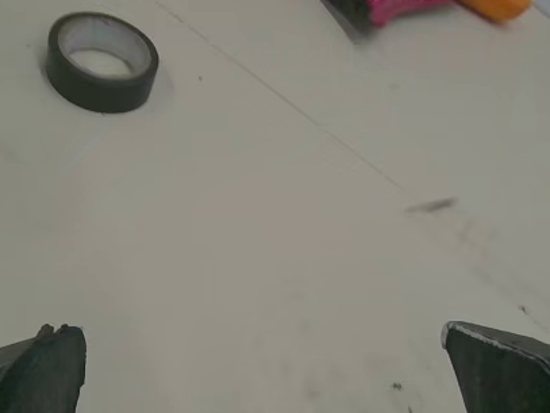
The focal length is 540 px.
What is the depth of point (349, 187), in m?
0.285
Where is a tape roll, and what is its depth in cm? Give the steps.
Position in the image: (79, 31)
Edges: (49, 47), (152, 79)
Apparent span = √((152 - 49)² + (79 - 47)²) = 108 px
Physical span ≈ 4.8 cm
Distance = focal length · physical span / apparent span = 540 · 4.8 / 108 = 24.0 cm
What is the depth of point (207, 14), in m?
0.327
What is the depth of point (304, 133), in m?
0.297
